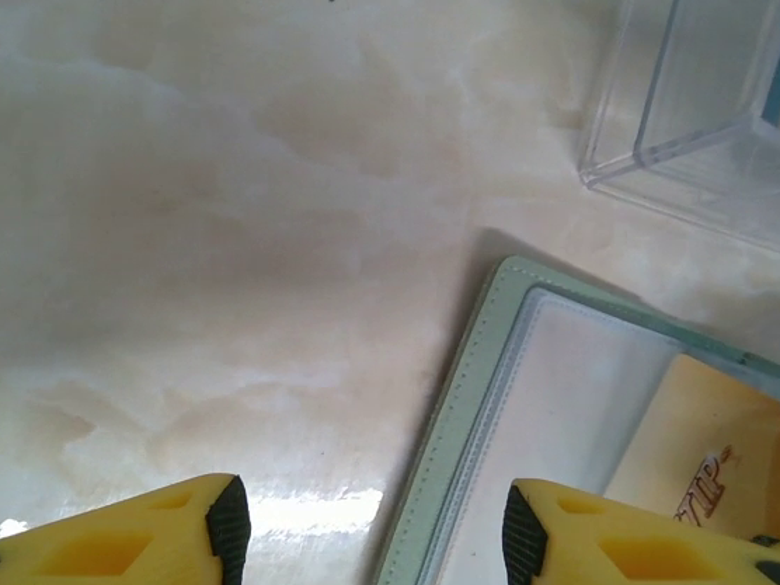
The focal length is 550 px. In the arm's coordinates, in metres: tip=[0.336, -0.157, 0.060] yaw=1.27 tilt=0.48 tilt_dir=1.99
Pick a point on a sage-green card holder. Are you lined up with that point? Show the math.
Sage-green card holder: pixel (563, 361)
Spot straight below the gripper: (306, 413)
Gap right in the picture ~ 0.075 m
Gap up in the picture ~ 0.008 m
Picture right, in the arm's axes = (cos(yaw), sin(yaw)) = (cos(1.27), sin(1.27)) = (0.296, 0.955)
Picture up, in the arm's axes = (-sin(yaw), cos(yaw)) = (-0.955, 0.296)
Move = gap right * picture right + gap up * picture up = 0.075 * (0.296, 0.955) + 0.008 * (-0.955, 0.296) = (0.015, 0.074) m
Target = tip + move = (0.336, -0.157) + (0.015, 0.074) = (0.351, -0.083) m
Distance to move = sqrt(0.015**2 + 0.074**2) = 0.076 m
Lined up (within 0.02 m)? 0.076 >= 0.02, so no
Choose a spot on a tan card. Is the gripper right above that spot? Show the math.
Tan card: pixel (721, 458)
Spot straight below the gripper: (306, 413)
Gap right in the picture ~ 0.118 m
Gap up in the picture ~ -0.021 m
Picture right, in the arm's axes = (cos(yaw), sin(yaw)) = (cos(1.27), sin(1.27)) = (0.296, 0.955)
Picture up, in the arm's axes = (-sin(yaw), cos(yaw)) = (-0.955, 0.296)
Move = gap right * picture right + gap up * picture up = 0.118 * (0.296, 0.955) + (-0.021) * (-0.955, 0.296) = (0.055, 0.106) m
Target = tip + move = (0.336, -0.157) + (0.055, 0.106) = (0.391, -0.051) m
Distance to move = sqrt(0.055**2 + 0.106**2) = 0.119 m
Lined up (within 0.02 m)? 0.119 >= 0.02, so no
